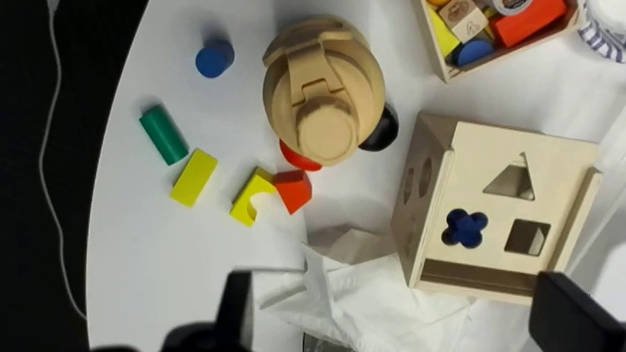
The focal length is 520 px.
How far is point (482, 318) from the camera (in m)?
0.678
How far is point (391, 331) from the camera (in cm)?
58.1
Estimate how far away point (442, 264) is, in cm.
51.5
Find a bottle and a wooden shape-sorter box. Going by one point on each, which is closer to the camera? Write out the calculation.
Bottle: at (324, 92), depth: about 33.4 cm
Wooden shape-sorter box: at (494, 209), depth: about 48.3 cm
Comparison: 33.4 < 48.3
Closer: bottle
